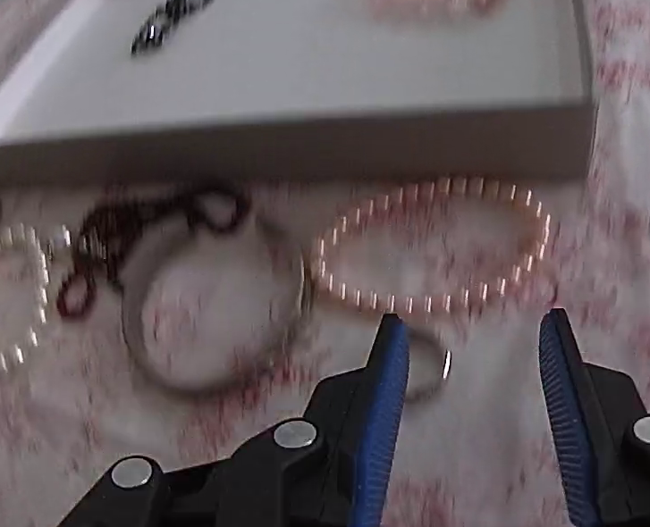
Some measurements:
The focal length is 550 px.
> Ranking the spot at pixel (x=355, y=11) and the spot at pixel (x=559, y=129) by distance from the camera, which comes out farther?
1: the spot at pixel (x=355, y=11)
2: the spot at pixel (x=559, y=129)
1
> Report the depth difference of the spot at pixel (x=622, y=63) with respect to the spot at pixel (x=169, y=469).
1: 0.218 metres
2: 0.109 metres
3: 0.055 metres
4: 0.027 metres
4
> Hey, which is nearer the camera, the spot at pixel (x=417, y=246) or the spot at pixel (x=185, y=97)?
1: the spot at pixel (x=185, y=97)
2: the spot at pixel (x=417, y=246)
2
